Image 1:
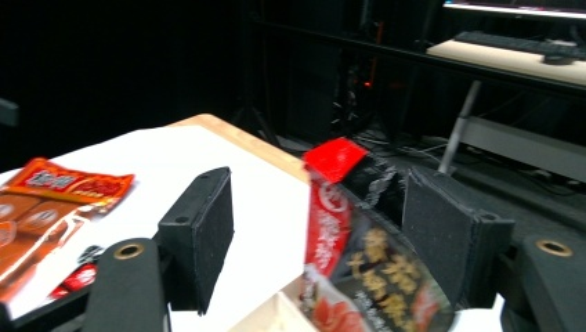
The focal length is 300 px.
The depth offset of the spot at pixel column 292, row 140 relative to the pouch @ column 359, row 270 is 1.69 meters.
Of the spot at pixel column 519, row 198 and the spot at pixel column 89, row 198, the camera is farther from the spot at pixel column 519, row 198.
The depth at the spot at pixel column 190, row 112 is 1.55 meters.
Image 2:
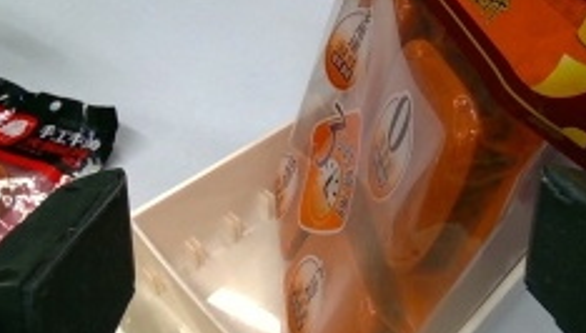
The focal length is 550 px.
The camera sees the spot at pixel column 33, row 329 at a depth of 0.06 meters.
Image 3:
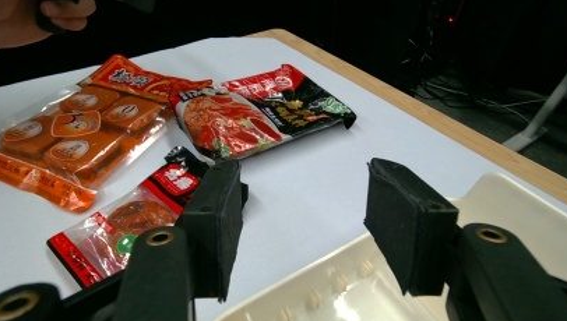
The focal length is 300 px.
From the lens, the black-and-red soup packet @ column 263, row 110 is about 0.38 meters away.
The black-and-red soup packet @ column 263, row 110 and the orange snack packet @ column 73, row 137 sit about 0.22 meters from each other.
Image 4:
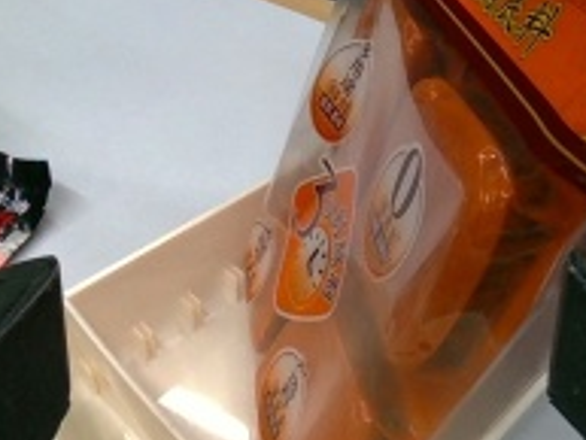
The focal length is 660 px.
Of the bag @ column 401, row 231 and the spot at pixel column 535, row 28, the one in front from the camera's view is the spot at pixel column 535, row 28.
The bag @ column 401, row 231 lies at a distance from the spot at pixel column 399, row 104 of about 0.04 meters.
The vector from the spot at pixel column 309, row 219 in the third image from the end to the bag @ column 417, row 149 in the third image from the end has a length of 0.09 meters.
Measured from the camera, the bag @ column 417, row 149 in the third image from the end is 0.16 meters away.
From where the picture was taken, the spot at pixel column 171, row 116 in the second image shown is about 0.38 meters away.
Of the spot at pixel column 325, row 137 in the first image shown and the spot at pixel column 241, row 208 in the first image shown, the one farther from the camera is the spot at pixel column 325, row 137 in the first image shown.
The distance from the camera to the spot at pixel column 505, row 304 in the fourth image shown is 0.14 meters.
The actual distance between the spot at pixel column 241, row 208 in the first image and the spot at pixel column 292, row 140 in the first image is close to 1.46 meters.
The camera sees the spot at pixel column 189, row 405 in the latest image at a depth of 0.26 meters.
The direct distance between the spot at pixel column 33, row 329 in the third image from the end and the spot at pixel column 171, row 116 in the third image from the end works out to 0.33 meters.
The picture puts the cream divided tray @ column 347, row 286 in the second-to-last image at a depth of 0.24 meters.
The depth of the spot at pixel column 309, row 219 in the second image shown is 0.23 meters.
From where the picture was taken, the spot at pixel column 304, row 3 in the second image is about 0.51 meters away.
